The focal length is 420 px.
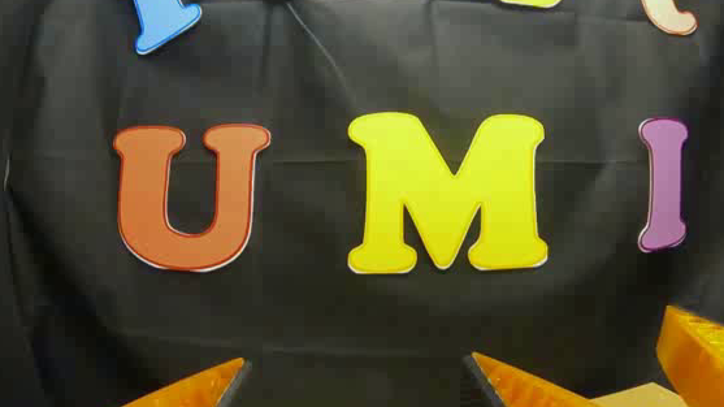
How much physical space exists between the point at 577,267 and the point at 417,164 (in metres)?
0.36

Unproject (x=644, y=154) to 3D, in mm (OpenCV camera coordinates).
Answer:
(557, -106, 681)

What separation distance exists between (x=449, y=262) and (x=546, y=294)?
200 mm

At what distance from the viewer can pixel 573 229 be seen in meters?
0.68

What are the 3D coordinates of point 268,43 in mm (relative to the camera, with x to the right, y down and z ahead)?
(-169, -325, 684)

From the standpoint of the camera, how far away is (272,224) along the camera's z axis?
672 millimetres

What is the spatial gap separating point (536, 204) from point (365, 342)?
398 mm

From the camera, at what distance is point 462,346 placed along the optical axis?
2.209 feet

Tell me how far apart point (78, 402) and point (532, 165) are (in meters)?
1.08

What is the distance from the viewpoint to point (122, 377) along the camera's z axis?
2.167 ft

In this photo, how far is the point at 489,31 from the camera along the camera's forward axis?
2.262 ft

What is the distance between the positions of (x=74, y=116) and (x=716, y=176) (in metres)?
1.37

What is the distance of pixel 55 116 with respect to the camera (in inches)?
25.62

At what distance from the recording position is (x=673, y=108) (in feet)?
2.24

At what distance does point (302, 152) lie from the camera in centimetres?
67.8

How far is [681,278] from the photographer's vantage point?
682 millimetres

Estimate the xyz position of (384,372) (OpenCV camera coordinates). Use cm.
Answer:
(3.8, 33.4, 67.0)

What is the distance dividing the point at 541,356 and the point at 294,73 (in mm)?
736
